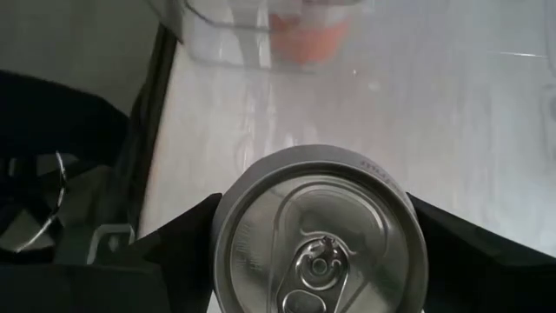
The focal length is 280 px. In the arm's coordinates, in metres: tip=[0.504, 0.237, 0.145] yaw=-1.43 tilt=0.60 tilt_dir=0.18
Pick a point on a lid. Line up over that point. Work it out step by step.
Lid: pixel (321, 235)
Spot straight below the gripper: (309, 207)
Error right in the picture ≈ 0.002 m
Error up in the picture ≈ -0.009 m
Picture right, in the arm's axes = (cos(yaw), sin(yaw)) = (cos(-1.43), sin(-1.43)) = (0.140, -0.990)
Picture up, in the arm's axes = (-sin(yaw), cos(yaw)) = (0.990, 0.140)
Move = error right * picture right + error up * picture up = 0.002 * (0.140, -0.990) + (-0.009) * (0.990, 0.140) = (-0.009, -0.003) m
New position = tip + move = (0.504, 0.237) + (-0.009, -0.003) = (0.495, 0.234) m
Length of the move = sqrt((-0.009)^2 + (-0.003)^2) = 0.009 m
Already lined up (within 0.02 m)? 0.009 < 0.02, so yes
